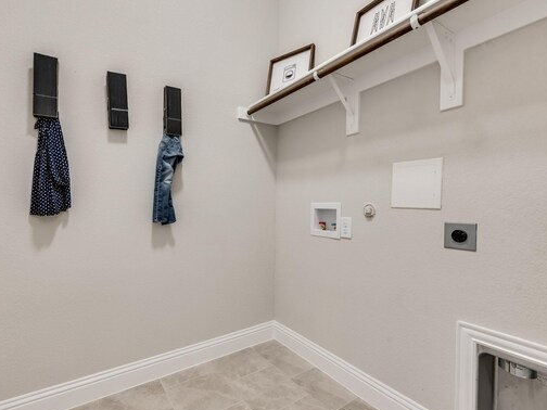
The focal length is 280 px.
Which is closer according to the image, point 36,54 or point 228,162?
point 36,54

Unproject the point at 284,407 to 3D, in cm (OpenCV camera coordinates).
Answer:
(5, 111, 157)

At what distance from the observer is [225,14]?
6.53 feet

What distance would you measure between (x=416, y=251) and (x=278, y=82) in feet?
5.05

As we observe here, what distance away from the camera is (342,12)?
1.79m

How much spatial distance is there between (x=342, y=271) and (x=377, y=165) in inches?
27.2

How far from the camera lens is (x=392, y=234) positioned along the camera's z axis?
153 cm

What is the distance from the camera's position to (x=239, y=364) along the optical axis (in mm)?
1950

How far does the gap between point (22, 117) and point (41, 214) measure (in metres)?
0.51

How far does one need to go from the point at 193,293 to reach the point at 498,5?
83.9 inches

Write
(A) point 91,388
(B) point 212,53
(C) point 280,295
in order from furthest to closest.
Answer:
(C) point 280,295, (B) point 212,53, (A) point 91,388

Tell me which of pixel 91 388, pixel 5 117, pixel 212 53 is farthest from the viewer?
pixel 212 53

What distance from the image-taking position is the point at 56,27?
137 centimetres

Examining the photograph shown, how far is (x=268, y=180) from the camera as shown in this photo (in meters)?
2.29

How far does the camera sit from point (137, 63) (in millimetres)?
1634

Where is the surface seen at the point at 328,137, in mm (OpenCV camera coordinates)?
(355, -457, 1877)

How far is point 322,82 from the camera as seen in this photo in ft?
5.56

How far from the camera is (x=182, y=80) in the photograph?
1.82 meters

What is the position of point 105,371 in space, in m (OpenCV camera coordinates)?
(-1.01, 0.99, 1.59)

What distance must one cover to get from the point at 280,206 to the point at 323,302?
80 centimetres

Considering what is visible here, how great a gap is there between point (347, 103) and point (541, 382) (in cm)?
150

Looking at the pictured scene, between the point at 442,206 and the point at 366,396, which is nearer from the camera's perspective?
the point at 442,206

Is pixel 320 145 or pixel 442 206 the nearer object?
pixel 442 206
